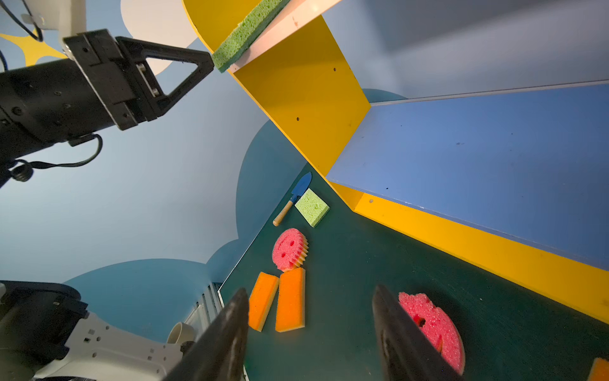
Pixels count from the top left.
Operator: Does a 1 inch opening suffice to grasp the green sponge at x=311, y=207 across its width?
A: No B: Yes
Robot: A
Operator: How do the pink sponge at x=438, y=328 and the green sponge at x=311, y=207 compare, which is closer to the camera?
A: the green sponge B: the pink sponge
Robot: B
